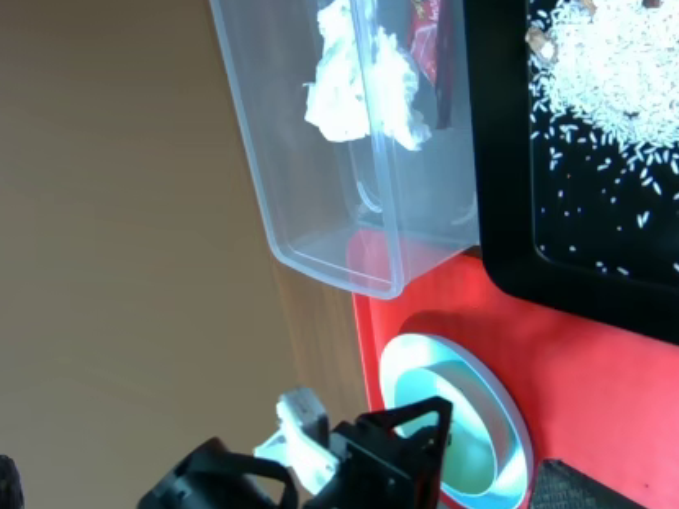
Prompt: I need to know whether the red tray at (670,421) is less than 700 mm from the hand's fingertips. Return JSON.
Response: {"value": true}

